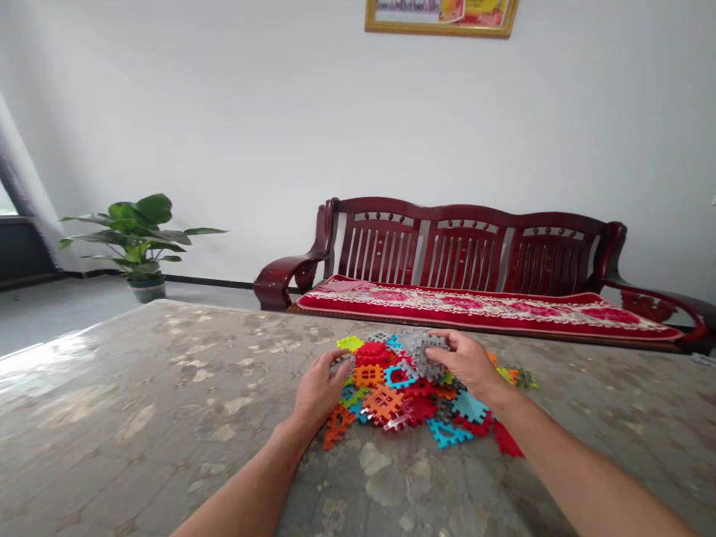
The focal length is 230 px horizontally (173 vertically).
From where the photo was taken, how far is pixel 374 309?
0.964 m

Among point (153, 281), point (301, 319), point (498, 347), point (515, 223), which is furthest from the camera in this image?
point (153, 281)

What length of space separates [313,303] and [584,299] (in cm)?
149.1

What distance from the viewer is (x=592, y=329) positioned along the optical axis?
828mm

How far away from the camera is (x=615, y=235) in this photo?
1.076 metres

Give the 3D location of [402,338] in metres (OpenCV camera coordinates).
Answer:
(0.077, 0.155, 0.387)

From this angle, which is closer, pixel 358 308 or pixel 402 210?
pixel 358 308

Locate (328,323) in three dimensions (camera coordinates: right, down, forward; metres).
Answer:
(-0.072, 0.195, 0.657)

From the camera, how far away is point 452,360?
30.9 cm

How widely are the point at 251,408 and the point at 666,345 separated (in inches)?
55.94

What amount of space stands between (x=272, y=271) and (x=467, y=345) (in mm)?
835

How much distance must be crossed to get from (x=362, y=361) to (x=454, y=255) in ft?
3.580

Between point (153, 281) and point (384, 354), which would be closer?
point (384, 354)

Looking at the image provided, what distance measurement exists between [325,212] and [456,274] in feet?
2.950

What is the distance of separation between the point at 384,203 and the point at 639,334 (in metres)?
1.414

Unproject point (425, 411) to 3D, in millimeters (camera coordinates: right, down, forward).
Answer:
(107, 295, 358)

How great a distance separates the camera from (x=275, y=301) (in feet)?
3.205

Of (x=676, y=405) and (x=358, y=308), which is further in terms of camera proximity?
(x=358, y=308)

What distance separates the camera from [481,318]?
2.916 ft

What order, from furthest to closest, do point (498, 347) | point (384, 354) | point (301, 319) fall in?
point (301, 319)
point (498, 347)
point (384, 354)

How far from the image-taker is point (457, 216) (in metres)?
1.303

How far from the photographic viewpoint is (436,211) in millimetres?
1297

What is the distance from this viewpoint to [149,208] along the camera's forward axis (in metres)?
1.577
